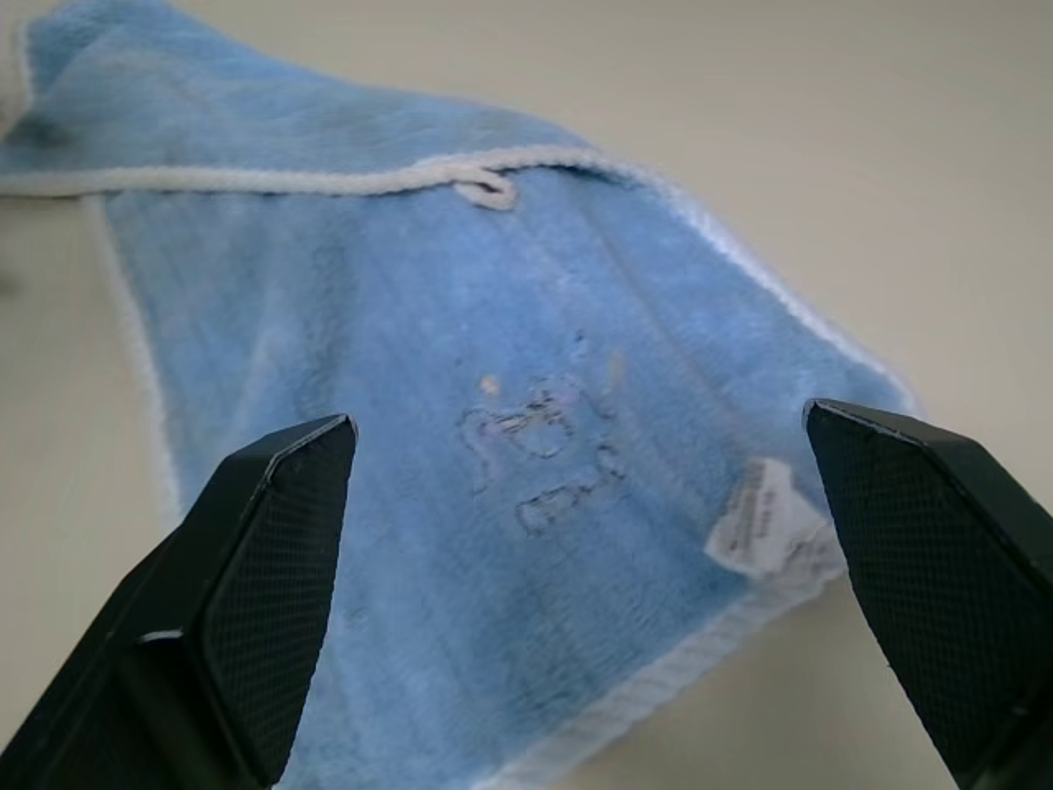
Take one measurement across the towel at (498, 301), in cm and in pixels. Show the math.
Real span ≈ 20.3 cm
Edges: (158, 463), (697, 207)
Span in the image = sqrt((697 - 158)^2 + (463 - 207)^2) = 597 px
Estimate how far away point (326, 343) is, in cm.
21.2
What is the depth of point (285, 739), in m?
0.070
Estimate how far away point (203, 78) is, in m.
0.355
